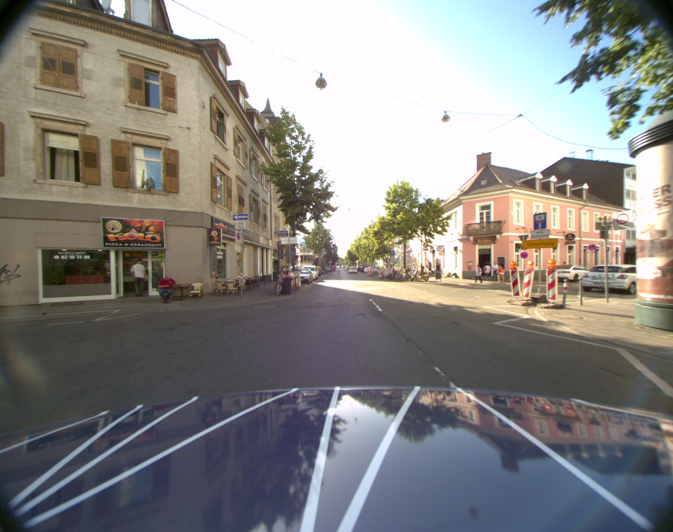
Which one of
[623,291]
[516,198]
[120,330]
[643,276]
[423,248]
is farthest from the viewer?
[423,248]

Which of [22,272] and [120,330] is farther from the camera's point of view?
[22,272]

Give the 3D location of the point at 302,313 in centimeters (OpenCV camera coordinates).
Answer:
(-129, 163, 863)

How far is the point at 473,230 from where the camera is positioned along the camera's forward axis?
893 inches

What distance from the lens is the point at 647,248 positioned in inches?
210

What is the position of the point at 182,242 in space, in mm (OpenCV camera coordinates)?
(-7501, -1263, 11387)

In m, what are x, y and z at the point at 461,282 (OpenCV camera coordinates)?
(11.55, 1.26, 22.06)

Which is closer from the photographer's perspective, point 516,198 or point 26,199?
point 26,199

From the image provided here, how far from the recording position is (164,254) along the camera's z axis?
1111 cm

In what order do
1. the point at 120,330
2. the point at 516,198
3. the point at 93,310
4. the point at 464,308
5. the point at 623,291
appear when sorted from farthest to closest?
1. the point at 516,198
2. the point at 623,291
3. the point at 93,310
4. the point at 464,308
5. the point at 120,330

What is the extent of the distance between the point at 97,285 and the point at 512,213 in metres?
29.5

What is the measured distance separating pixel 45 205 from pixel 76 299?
396 centimetres

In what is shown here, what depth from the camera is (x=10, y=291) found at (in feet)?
30.1

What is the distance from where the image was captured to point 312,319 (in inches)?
300

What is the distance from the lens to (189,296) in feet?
37.4

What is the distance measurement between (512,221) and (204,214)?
81.6 feet

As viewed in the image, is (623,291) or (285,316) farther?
(623,291)

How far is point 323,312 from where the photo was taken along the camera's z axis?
8.67 meters

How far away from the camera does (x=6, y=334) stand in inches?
263

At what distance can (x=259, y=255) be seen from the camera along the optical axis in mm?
20406

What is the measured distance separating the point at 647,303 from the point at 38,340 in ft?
47.7

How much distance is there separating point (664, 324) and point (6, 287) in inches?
793

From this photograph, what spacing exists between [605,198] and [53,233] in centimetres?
5345
